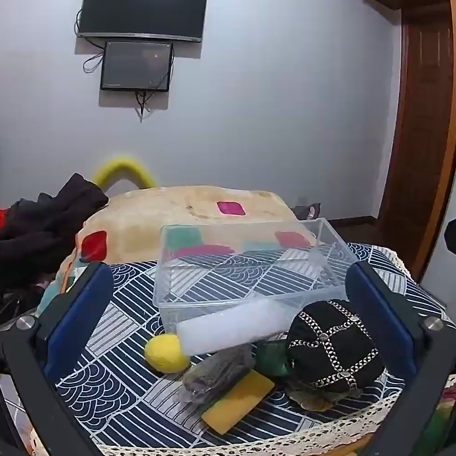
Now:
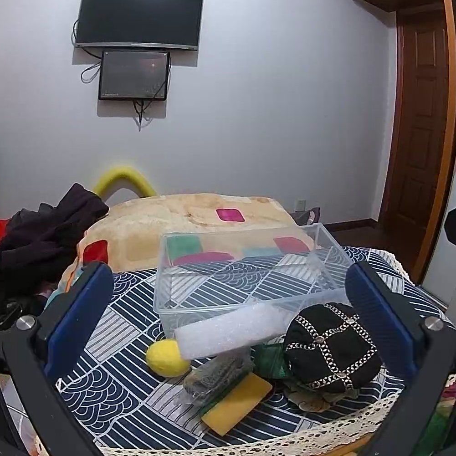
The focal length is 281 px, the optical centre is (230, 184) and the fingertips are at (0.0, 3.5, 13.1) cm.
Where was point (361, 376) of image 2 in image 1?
[365, 374]
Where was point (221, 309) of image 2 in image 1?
[222, 303]
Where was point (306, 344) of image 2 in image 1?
[309, 341]
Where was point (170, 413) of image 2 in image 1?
[168, 410]
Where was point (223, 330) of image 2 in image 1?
[224, 325]
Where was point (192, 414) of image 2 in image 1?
[191, 412]
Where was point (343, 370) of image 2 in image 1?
[347, 369]
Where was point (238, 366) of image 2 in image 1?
[239, 363]
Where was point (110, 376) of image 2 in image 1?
[107, 371]
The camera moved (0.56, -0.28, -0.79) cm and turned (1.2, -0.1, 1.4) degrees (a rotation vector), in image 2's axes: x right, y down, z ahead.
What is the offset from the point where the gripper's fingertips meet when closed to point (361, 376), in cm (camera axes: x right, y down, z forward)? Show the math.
In image 1: (365, 374)
Lens distortion: too large to triangulate
Depth by eye ≈ 18.8 cm
Right of the camera ≈ 11.8 cm
Down from the camera ≈ 17.2 cm
Offset = (right, down, depth) − fingertips = (11.8, 17.2, 18.8) − (0.0, 3.5, 13.1) = (11.8, 13.7, 5.7) cm
Between the fingers? no
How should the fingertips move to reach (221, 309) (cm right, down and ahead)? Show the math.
In image 1: (222, 303)
Lens distortion: small
Without the rotation = (222, 303) rotated by (-1.2, 0.1, -1.4) degrees = (225, 310)
Parallax in x = 225 − 221 = 4 px, too small to triangulate
Depth by eye ≈ 27.7 cm
Right of the camera ≈ -0.9 cm
Down from the camera ≈ 13.2 cm
Offset = (right, down, depth) − fingertips = (-0.9, 13.2, 27.7) − (0.0, 3.5, 13.1) = (-0.9, 9.7, 14.6) cm
Between the fingers? no
